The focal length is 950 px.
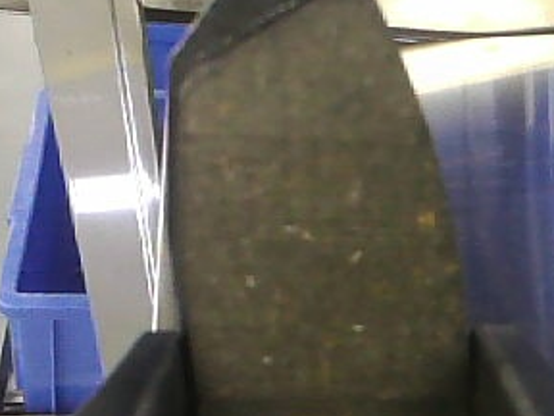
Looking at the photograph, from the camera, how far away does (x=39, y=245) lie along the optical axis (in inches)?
37.54

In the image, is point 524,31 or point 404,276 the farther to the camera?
point 524,31

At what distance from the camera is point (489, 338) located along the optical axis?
0.356ft

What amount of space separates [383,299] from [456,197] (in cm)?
39.3

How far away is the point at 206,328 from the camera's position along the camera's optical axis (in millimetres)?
105

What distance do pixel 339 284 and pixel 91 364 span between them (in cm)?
82.6

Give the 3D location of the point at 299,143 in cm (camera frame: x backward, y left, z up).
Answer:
(-10.4, -0.2, 0.7)

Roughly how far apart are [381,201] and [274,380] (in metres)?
0.023

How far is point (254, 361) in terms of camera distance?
4.15 inches

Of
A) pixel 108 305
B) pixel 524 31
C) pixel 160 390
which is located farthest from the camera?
pixel 108 305

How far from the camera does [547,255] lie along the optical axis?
1.479 ft

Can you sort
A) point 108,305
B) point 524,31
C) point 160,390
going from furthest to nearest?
point 108,305 > point 524,31 > point 160,390

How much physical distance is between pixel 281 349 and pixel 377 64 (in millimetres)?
34

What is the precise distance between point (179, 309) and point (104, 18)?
19.57 inches

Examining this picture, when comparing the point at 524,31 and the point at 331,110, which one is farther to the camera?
the point at 524,31

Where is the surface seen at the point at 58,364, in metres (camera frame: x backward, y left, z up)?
(-0.897, 0.201, -0.144)

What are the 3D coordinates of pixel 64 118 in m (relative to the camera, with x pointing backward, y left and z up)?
(-0.620, 0.138, 0.058)

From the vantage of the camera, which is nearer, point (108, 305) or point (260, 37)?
point (260, 37)

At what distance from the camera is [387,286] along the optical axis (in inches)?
4.12

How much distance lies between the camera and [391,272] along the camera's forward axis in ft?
0.343

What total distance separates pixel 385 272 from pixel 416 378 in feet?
0.041

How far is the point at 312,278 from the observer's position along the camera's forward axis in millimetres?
104

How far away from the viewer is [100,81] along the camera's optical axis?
608mm
